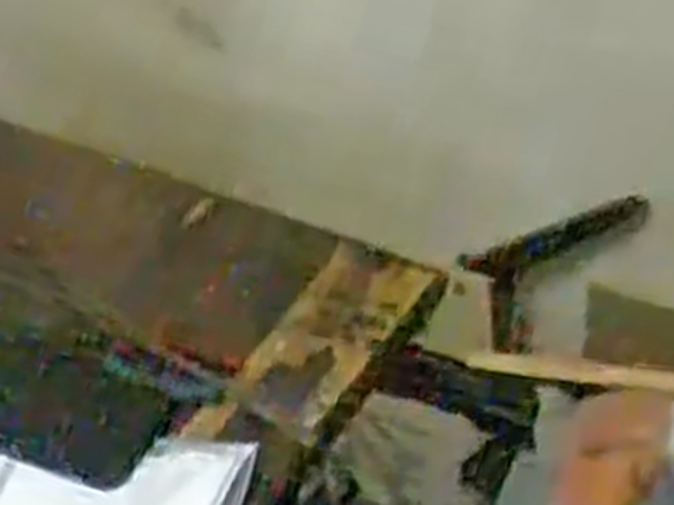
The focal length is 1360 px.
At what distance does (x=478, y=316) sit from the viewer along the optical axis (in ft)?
4.293

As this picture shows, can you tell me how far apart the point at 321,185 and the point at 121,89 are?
0.283 meters

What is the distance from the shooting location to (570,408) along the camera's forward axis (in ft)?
4.103

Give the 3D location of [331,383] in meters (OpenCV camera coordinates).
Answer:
(-0.004, 0.085, 0.885)

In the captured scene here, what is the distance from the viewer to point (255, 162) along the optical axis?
5.453 ft

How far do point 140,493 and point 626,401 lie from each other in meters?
0.536

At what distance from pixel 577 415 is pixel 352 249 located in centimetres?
38.5

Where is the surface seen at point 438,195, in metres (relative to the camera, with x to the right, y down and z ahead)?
(0.130, -0.074, 1.785)

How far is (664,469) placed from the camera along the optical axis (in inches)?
46.67

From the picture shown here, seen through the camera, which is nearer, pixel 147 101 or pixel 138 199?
pixel 138 199

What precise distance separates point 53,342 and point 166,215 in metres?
0.127

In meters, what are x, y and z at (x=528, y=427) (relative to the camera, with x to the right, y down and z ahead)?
(0.177, 0.162, 1.287)

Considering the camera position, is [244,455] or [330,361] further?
[330,361]

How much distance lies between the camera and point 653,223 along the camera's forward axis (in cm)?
132.2

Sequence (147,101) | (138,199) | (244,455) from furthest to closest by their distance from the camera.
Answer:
(147,101)
(138,199)
(244,455)

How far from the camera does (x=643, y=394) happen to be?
1191mm

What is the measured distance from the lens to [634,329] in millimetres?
1355

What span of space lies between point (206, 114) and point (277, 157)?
10.5cm

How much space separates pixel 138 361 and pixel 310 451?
0.129 m

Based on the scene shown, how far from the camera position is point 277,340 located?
2.972 ft

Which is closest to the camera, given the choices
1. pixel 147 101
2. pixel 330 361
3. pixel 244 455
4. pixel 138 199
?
pixel 244 455

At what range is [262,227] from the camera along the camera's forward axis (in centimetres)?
99.2
